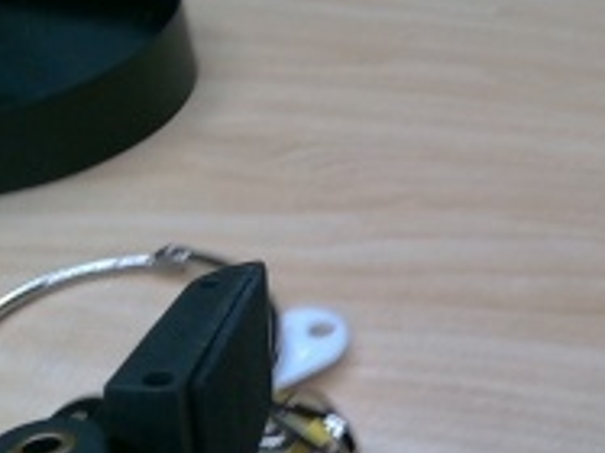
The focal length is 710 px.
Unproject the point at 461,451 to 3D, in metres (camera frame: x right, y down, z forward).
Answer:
(0.036, 0.051, 0.153)

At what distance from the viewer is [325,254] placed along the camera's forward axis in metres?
0.211

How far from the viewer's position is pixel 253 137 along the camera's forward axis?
26.6 centimetres

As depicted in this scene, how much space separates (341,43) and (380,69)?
0.031 m

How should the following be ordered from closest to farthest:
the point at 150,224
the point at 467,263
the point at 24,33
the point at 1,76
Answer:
the point at 467,263 → the point at 150,224 → the point at 1,76 → the point at 24,33

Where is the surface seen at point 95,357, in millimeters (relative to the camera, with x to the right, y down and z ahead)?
(-52, 34, 187)

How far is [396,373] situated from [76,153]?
13.9 cm

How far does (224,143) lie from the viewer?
263 millimetres

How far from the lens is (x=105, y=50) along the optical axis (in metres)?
0.326

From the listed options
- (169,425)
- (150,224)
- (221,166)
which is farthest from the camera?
(221,166)

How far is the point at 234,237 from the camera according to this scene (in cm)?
22.1

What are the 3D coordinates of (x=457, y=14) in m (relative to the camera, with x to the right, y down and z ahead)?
(0.075, -0.101, 0.338)

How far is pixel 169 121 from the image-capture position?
0.278m

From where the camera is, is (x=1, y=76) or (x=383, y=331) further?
(x=1, y=76)

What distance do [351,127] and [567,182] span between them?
82mm

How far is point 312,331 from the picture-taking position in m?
0.180

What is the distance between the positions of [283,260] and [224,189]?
0.043 m

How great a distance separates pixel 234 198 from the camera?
237 millimetres

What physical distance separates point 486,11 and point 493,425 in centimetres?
23.8

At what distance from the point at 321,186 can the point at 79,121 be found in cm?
8.2

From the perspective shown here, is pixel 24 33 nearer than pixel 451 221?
No

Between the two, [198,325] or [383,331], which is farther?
[383,331]

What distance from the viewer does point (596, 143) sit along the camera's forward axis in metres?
0.245
